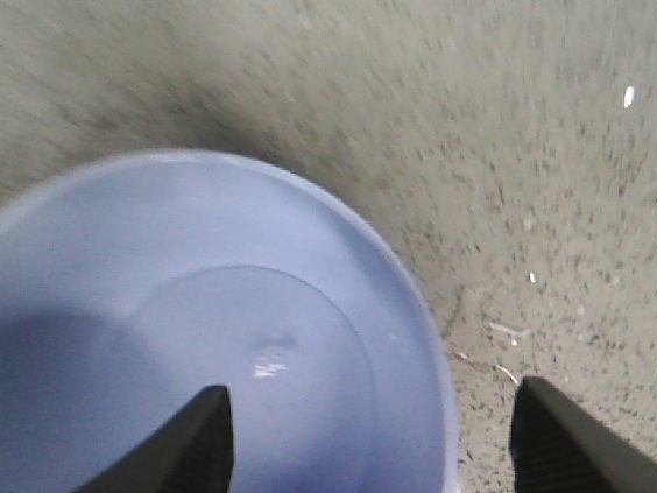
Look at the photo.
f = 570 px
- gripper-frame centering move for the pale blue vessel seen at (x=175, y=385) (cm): 7.3 to the left, 4.2 down
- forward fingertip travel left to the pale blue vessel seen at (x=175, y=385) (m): 0.082
